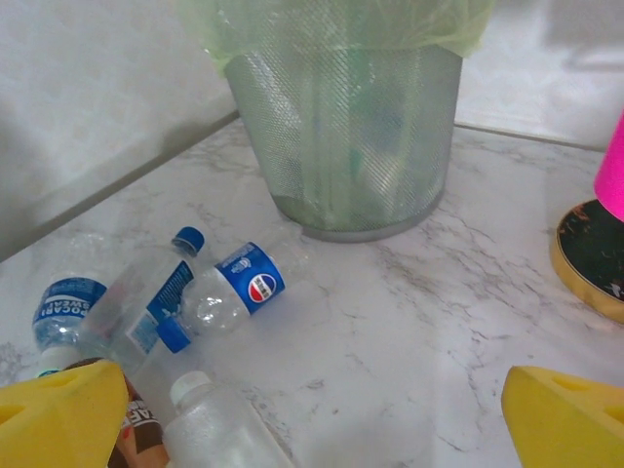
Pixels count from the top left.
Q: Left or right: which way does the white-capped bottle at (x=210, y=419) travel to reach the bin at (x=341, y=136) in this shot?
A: Right
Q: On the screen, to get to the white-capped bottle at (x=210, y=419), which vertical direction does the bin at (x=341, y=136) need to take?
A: Down
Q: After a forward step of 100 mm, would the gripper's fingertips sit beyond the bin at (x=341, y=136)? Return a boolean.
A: False
